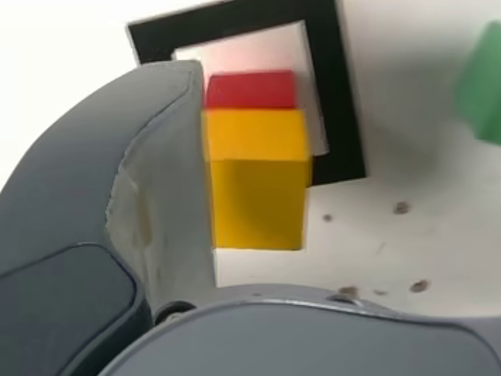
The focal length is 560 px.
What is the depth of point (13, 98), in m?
0.286
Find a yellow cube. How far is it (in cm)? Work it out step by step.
Location: (259, 155)
Edges: (257, 110), (257, 248)
Apparent size = 248 - 110 = 138 px
Actual size ≈ 5.4 cm
Depth = focal length × actual size / apparent size = 560 × 5.4 / 138 = 21.9 cm
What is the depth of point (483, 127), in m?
0.223
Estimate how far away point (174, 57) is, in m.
0.267
